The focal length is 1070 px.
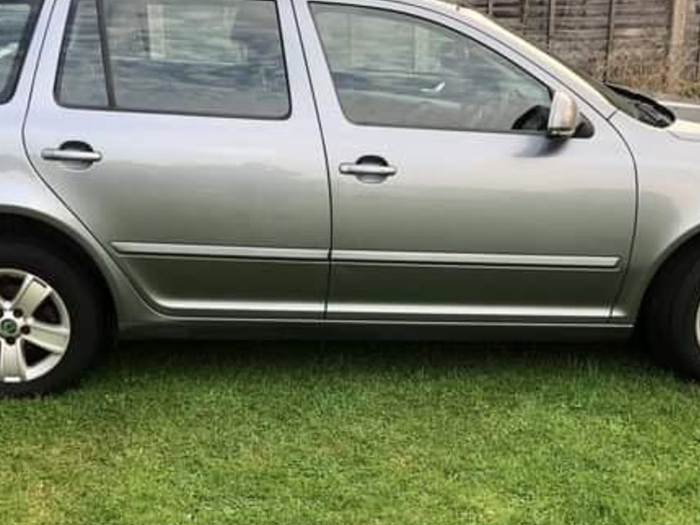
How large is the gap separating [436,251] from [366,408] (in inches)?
27.2

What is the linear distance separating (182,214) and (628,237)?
1.80m

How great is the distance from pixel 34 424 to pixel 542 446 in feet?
6.37

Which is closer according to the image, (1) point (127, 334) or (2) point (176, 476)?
(2) point (176, 476)

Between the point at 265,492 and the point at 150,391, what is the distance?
992 millimetres

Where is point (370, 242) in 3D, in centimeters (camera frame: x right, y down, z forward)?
(8, -8, 429)

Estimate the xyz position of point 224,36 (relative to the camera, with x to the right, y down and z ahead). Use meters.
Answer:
(-0.51, -0.90, 4.36)

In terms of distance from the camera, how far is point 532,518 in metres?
3.44

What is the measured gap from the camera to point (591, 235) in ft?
14.3

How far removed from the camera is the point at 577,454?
3.89 m

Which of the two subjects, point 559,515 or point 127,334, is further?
point 127,334

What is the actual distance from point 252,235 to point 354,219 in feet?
1.35

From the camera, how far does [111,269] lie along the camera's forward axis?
4.24m

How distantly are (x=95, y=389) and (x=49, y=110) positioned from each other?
3.75 ft

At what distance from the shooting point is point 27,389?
4.27m

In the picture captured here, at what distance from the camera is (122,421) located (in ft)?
13.5

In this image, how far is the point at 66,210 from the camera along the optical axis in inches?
163

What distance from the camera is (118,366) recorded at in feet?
15.2

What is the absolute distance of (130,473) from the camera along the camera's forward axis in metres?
3.69

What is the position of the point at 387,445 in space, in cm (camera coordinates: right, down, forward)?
(14, 69, 394)

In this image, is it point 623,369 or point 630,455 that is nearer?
point 630,455
